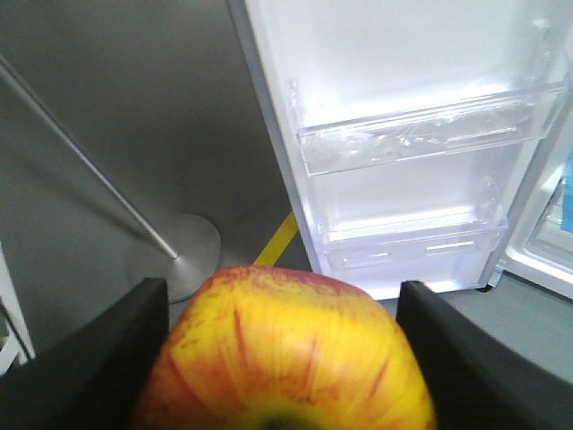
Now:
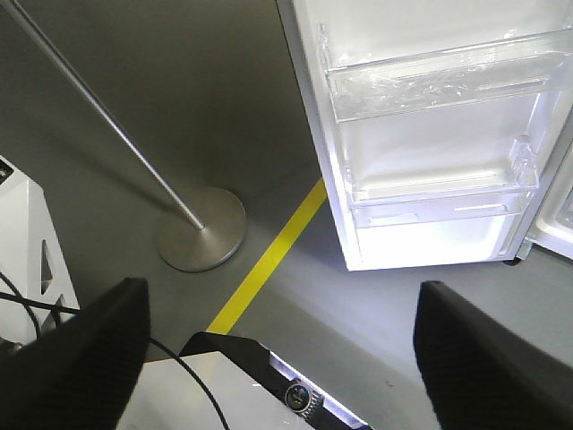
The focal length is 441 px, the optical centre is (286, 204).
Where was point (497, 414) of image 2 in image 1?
on the gripper
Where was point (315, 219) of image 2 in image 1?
[291, 246]
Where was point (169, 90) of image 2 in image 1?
[141, 114]
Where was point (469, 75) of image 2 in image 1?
[437, 130]
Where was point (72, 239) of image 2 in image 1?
[39, 270]
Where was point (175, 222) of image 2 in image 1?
[147, 251]
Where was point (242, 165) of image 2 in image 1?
[216, 191]
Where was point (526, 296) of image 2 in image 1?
[499, 322]
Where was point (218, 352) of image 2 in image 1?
hidden
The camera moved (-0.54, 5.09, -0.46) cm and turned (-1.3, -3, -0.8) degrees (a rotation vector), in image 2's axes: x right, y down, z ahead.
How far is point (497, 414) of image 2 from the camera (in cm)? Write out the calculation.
In image 1: it moves with the camera, so can't triangulate
Depth ≈ 8.1 cm
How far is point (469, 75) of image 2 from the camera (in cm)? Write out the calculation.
In image 1: (437, 130)
Lens distortion: small
Without the rotation = (437, 130) rotated by (1.3, 3, 0.8) degrees = (465, 120)
Parallax in y = 120 - 75 = 45 px
Pixels from centre = 120 - 204 = -84 px
Depth = (focal length · move down - pixels from centre · move ahead) / parallax = (441 · 5.09 - (-84) · (-0.46)) / 45 = (2244.69 - 38.64) / 45 = 2206.05 / 45 = 49.0 cm
